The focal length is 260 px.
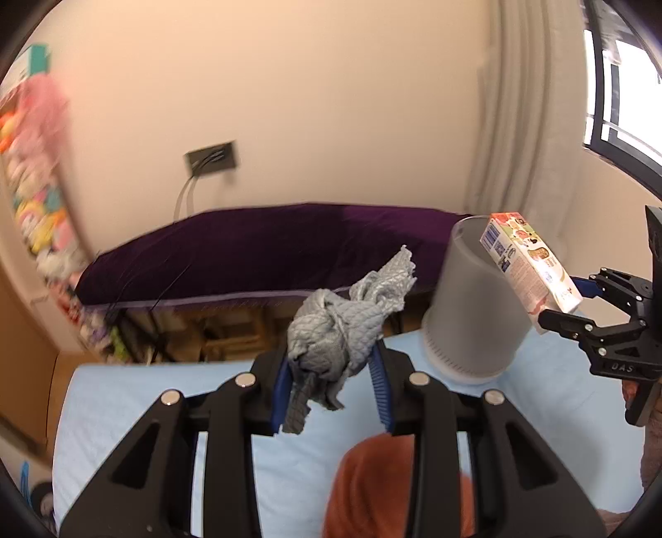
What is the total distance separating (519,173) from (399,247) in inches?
19.61

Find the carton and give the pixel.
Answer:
[530,265]

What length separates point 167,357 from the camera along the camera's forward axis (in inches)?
30.47

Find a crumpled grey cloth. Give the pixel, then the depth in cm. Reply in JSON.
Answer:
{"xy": [348, 319], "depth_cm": 10.0}

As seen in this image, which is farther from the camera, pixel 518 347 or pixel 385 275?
pixel 518 347

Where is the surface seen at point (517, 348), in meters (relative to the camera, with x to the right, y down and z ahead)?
(0.367, 0.157, 0.389)

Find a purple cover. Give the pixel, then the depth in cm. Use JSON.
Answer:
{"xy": [265, 244], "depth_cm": 64.3}

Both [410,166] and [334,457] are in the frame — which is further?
[410,166]

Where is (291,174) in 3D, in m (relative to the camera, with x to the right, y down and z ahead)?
(-0.137, -0.309, 0.786)

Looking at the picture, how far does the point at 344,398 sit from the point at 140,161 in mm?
944

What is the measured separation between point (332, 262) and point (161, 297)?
51.4 cm

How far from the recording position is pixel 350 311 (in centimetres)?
10.3

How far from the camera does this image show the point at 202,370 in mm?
511

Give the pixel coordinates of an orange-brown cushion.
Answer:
[372,488]

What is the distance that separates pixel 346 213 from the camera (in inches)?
27.93

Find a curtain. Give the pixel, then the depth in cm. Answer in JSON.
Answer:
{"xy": [521, 104], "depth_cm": 51.3}

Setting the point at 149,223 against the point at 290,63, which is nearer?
the point at 290,63

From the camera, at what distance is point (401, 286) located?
122mm

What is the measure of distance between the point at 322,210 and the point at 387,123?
0.377m

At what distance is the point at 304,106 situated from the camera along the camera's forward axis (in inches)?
26.00

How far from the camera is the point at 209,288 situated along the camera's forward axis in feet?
2.079

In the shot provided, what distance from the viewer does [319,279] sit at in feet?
2.166

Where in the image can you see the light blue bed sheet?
(124, 395)
